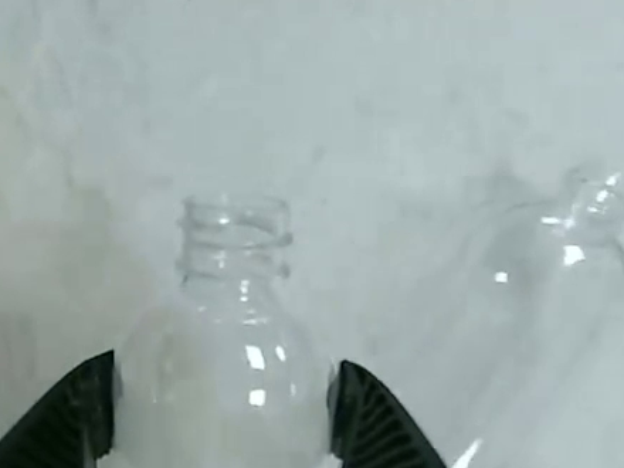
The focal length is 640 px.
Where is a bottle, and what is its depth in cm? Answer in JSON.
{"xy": [512, 311], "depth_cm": 19.8}
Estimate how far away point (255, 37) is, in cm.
22.0
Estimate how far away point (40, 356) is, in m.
0.193
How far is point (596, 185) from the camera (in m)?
0.209
